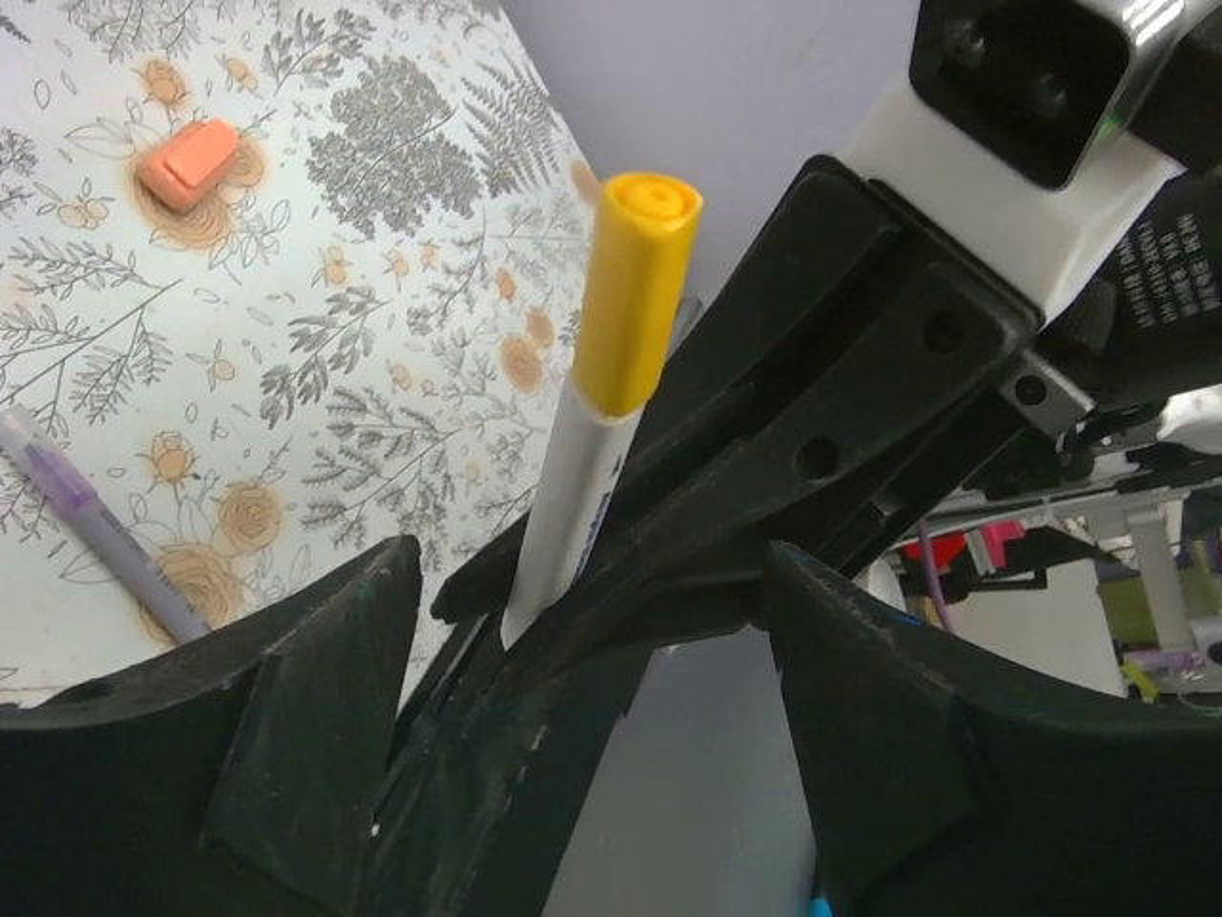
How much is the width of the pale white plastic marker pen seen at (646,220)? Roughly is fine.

0.01 metres

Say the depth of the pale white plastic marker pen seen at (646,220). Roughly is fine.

0.08 metres

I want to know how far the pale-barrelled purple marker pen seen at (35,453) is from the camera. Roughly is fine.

0.25 metres

